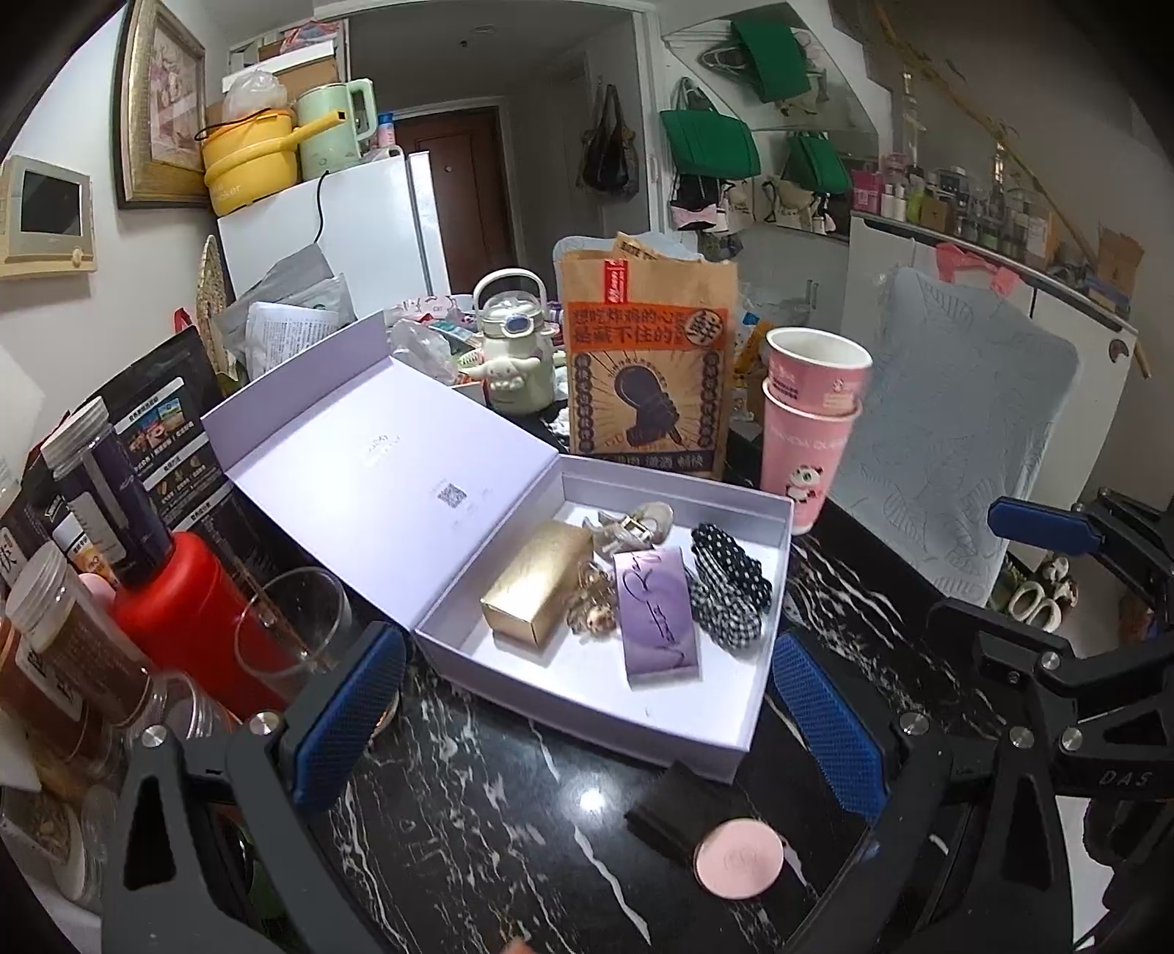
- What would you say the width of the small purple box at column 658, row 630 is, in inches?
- 1.9 in
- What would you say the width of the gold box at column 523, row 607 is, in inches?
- 2.0 in
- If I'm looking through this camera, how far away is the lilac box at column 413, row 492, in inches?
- 13.5 in
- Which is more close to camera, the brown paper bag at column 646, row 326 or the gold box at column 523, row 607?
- the gold box
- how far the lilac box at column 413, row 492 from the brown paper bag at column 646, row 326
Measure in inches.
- 9.2 in
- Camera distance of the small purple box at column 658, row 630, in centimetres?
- 29.7 cm
